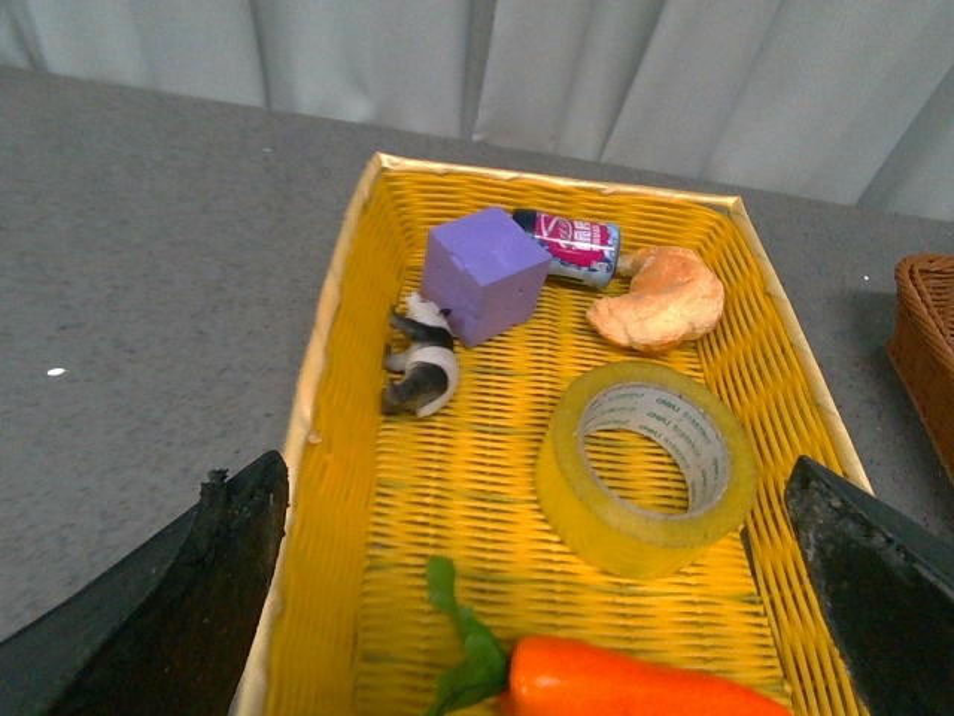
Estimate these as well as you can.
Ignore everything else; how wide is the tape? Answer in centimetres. 11.7 cm
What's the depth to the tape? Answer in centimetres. 34.4 cm
